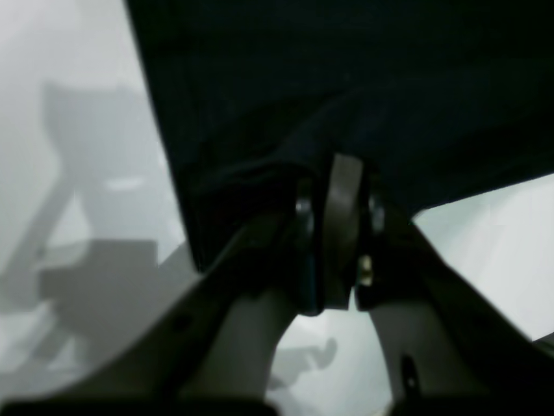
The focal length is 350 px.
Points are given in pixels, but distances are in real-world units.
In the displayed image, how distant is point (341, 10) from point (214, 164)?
0.11 m

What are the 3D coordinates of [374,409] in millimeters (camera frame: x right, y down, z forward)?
(60, 124, 207)

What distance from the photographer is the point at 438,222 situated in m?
0.23

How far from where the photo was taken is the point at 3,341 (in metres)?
0.17

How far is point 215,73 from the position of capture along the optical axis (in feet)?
0.58

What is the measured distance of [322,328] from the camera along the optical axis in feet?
0.66

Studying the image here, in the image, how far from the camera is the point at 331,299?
4.09 inches

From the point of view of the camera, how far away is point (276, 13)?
0.18 m

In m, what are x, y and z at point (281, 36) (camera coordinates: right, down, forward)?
(0.003, -0.087, 0.181)

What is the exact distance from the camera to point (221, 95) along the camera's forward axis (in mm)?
174

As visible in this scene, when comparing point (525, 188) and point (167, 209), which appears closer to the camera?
point (167, 209)

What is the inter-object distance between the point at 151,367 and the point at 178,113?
0.14 metres

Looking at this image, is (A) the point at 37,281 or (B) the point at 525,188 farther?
(B) the point at 525,188

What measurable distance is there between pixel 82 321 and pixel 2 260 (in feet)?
0.13

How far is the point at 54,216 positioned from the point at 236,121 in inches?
3.50

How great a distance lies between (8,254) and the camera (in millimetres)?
166
